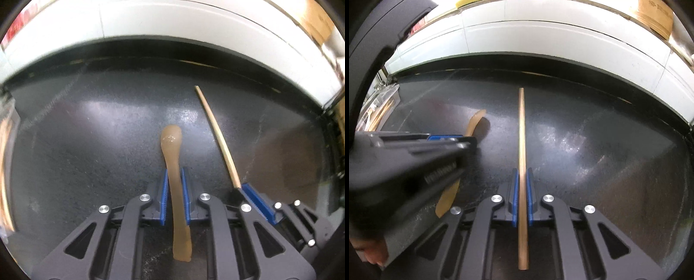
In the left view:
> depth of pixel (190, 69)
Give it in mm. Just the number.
201
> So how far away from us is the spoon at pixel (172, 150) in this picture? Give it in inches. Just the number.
5.1
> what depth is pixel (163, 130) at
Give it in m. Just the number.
0.146
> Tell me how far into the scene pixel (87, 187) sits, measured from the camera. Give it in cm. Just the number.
11.4
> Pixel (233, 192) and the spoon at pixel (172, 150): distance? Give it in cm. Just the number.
7.9
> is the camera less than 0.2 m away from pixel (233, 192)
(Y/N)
Y
